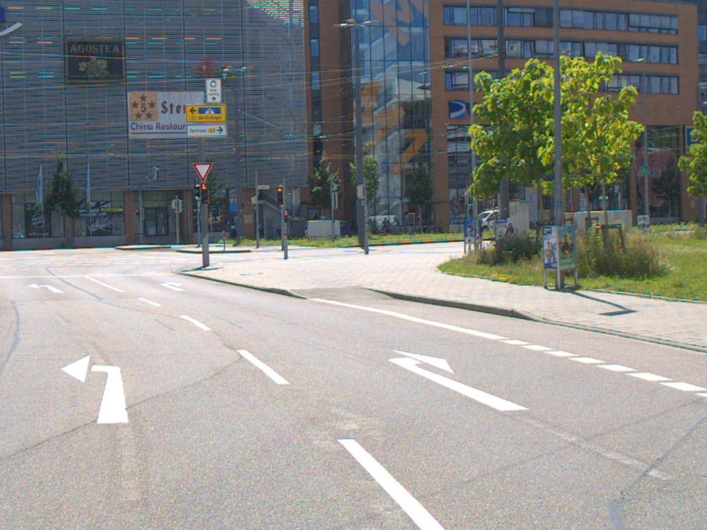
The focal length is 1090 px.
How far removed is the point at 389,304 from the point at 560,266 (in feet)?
12.0

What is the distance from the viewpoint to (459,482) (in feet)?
22.0

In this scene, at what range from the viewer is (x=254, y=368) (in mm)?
12132

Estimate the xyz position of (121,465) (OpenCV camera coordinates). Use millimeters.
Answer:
(-1529, 1266, 7173)

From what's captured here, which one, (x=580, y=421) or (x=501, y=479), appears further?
(x=580, y=421)

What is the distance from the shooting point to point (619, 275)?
24.8 m

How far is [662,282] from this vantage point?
22.5 metres

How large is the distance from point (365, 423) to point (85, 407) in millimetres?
2519

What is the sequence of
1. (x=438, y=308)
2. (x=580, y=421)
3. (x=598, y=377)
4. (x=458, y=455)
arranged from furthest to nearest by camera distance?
(x=438, y=308) → (x=598, y=377) → (x=580, y=421) → (x=458, y=455)

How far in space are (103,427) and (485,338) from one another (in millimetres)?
7828

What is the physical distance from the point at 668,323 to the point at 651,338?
1485 mm

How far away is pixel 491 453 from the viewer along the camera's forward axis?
24.7 ft

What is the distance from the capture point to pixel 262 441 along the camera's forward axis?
793 cm

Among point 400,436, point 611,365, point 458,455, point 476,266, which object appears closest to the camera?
point 458,455

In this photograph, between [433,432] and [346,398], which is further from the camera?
[346,398]

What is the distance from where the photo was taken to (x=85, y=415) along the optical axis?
9.08m

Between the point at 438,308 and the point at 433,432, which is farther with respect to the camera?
the point at 438,308

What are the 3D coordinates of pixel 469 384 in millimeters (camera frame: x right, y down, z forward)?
(1115, 1105, 10820)

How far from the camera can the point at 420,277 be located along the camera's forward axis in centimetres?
2868

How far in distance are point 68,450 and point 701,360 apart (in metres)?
7.96

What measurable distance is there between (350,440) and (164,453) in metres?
1.36

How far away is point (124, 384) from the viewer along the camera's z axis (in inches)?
433

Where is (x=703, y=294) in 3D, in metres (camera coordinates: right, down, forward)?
(6.08, 0.48, 19.81)
